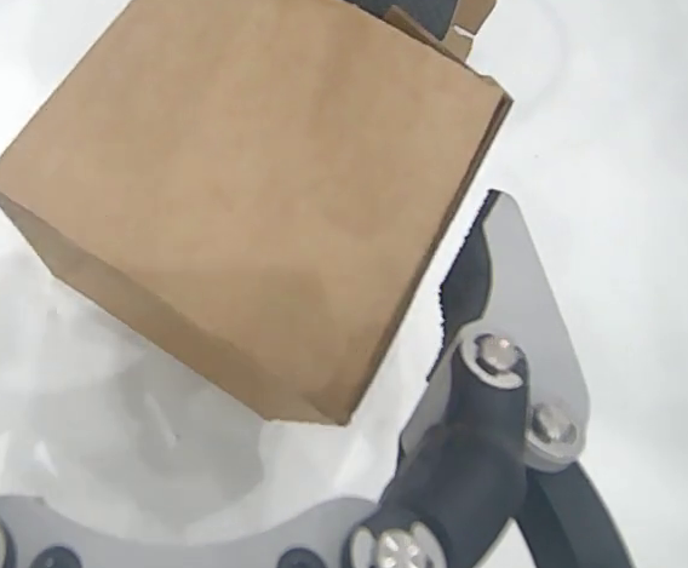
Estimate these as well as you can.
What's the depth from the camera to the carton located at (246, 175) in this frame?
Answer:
roughly 11.1 cm
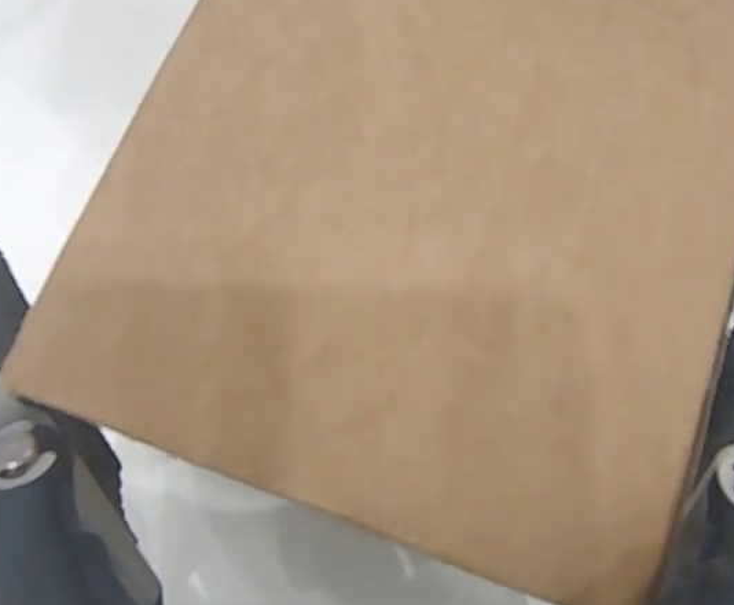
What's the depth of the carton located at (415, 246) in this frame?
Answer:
roughly 8.9 cm
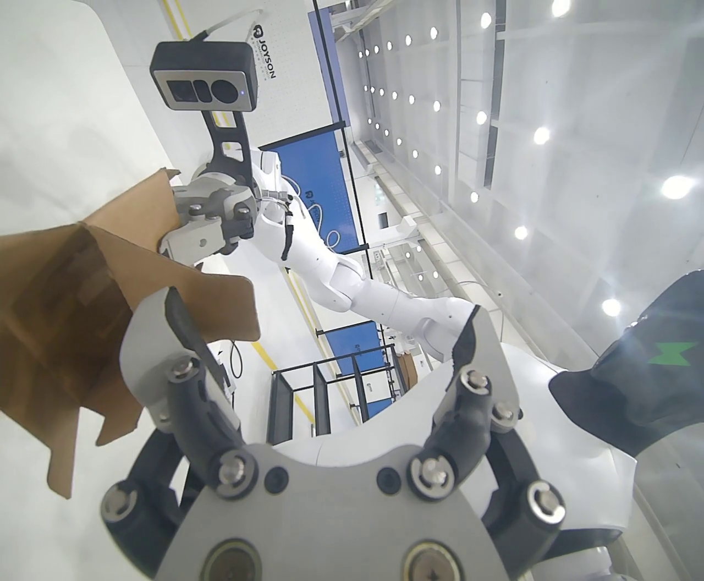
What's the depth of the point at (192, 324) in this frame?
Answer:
roughly 10.3 cm
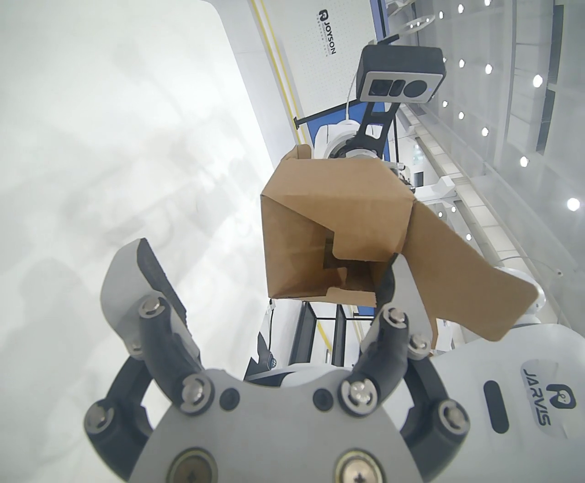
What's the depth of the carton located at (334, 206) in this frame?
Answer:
roughly 11.5 cm
